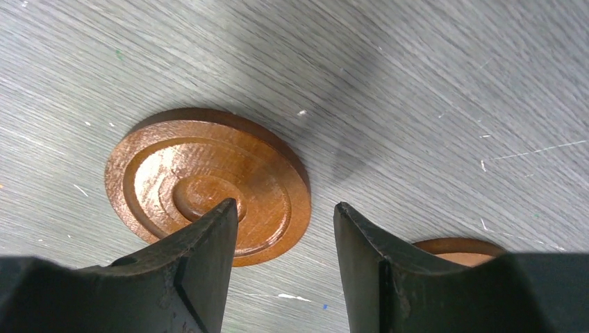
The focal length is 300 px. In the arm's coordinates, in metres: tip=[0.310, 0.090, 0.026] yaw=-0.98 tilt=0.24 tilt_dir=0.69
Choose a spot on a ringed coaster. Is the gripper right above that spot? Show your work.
Ringed coaster: pixel (197, 156)
Going straight down, the gripper lands at: (285, 197)
Gap right in the image ≈ -0.041 m
Gap up in the image ≈ 0.024 m
Image right, in the arm's axes = (cos(yaw), sin(yaw)) = (cos(-0.98), sin(-0.98)) = (0.557, -0.830)
Image up, in the arm's axes = (-sin(yaw), cos(yaw)) = (0.830, 0.557)
Move = gap right * image right + gap up * image up = -0.041 * (0.557, -0.830) + 0.024 * (0.830, 0.557) = (-0.003, 0.047) m
Target = tip + move = (0.310, 0.090) + (-0.003, 0.047) = (0.307, 0.137) m
Distance to move = sqrt((-0.003)^2 + 0.047^2) = 0.047 m
Lined up (within 0.02 m)? 0.047 >= 0.02, so no
